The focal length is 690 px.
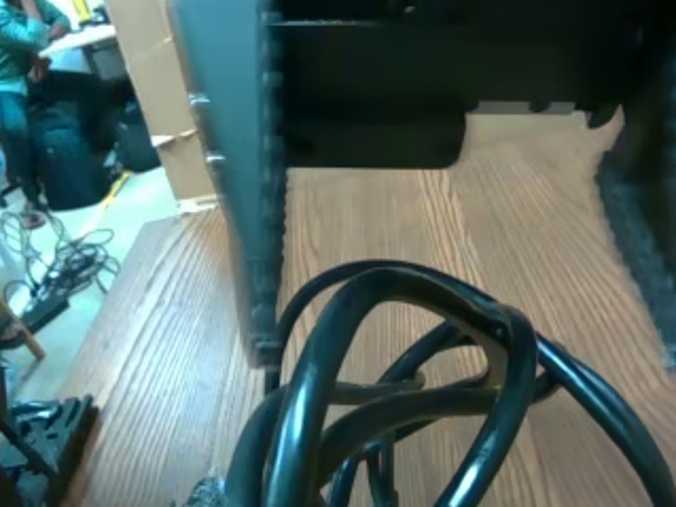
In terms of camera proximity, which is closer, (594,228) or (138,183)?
(594,228)

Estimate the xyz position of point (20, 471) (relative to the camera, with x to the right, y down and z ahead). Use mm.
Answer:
(-251, 173, 519)

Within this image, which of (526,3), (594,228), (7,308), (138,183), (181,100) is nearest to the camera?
(526,3)

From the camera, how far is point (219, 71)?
14.2 cm

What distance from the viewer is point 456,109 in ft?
0.61

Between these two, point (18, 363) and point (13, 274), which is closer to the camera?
point (18, 363)

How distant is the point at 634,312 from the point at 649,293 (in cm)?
46.1

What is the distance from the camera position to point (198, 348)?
675mm

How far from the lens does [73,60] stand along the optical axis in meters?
3.57

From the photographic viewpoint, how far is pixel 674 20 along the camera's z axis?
0.15m

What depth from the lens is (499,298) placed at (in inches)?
25.20

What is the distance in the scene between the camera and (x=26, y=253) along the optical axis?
305.4 cm

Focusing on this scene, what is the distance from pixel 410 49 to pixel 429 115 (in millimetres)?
21

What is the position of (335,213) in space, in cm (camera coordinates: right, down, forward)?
(-0.5, -5.0, 86.7)

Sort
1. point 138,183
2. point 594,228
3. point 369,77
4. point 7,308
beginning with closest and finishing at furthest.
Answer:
point 369,77
point 594,228
point 7,308
point 138,183

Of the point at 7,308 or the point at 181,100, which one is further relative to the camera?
the point at 7,308

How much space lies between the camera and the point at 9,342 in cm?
206.6

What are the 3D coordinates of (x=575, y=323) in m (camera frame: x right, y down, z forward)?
(0.194, 0.058, 0.585)

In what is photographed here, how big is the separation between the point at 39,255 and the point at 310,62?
127.77 inches

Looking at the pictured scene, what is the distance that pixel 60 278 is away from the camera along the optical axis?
2.81 metres

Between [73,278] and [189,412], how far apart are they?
240.4 cm

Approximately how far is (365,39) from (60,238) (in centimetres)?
325.6

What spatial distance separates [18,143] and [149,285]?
2998 mm
